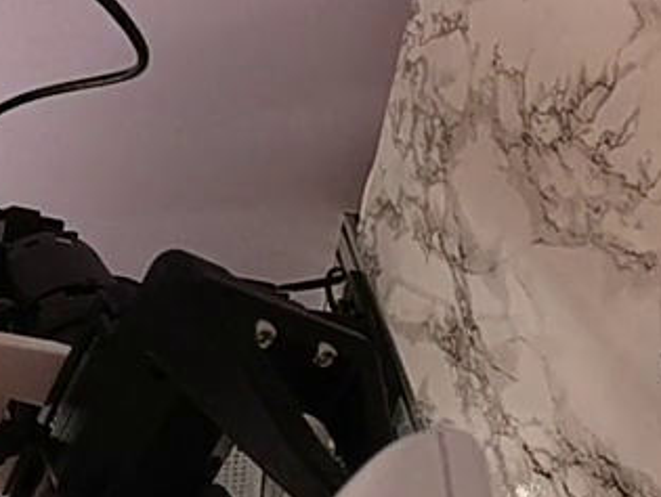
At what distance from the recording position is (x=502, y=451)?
32.2cm

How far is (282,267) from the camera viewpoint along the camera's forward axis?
0.80 meters

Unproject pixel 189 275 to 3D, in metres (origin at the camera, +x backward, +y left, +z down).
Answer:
(-0.158, 0.031, 0.006)

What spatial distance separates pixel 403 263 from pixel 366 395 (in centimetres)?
35.6

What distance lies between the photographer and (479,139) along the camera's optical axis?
41.3 cm

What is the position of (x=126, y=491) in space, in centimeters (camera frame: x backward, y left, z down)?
(-18.1, 5.5, 6.5)

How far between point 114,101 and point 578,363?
569 millimetres

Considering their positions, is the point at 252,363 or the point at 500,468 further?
the point at 500,468

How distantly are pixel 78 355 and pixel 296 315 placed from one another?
5.8 centimetres

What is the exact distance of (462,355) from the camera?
0.39 m

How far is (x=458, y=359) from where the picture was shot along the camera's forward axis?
1.298 ft

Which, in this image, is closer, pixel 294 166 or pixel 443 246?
pixel 443 246

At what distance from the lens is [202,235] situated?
2.554ft

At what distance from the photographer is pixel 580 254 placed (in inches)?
11.12

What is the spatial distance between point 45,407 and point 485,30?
13.67 inches

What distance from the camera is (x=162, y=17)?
2.203ft

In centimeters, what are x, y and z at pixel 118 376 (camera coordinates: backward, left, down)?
(-16.5, 5.0, 3.0)

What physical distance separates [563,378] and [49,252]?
0.676 feet

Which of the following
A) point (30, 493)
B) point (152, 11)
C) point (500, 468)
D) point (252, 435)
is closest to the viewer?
point (252, 435)

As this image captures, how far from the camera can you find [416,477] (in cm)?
5.8

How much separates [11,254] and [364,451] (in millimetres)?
159

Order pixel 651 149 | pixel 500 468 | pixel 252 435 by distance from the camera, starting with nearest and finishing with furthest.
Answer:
pixel 252 435 < pixel 651 149 < pixel 500 468

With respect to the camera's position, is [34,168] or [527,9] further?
[34,168]
